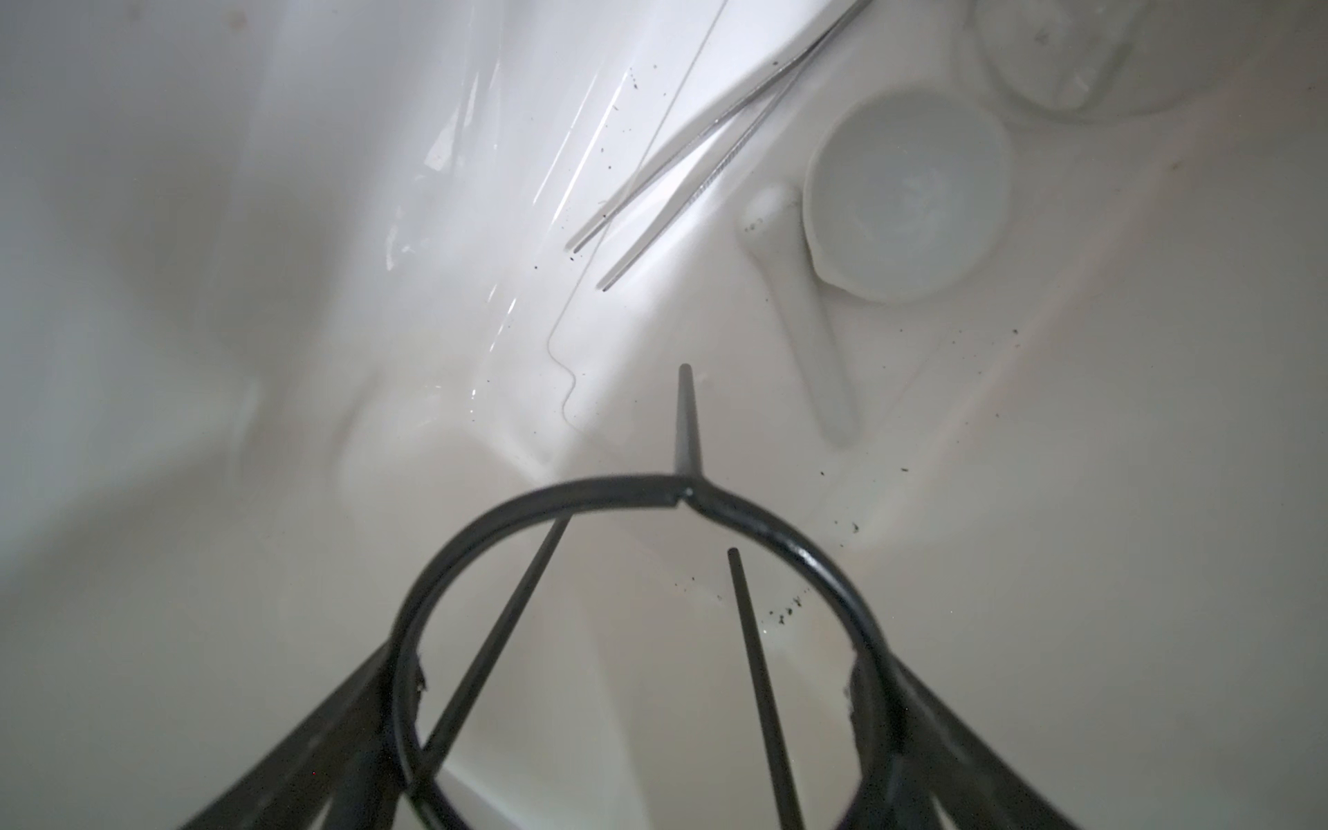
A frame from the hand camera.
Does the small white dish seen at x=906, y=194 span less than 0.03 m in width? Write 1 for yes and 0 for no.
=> 0
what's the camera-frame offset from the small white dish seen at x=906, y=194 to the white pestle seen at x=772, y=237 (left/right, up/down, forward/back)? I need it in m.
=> left: 0.040 m; down: 0.007 m; forward: 0.018 m
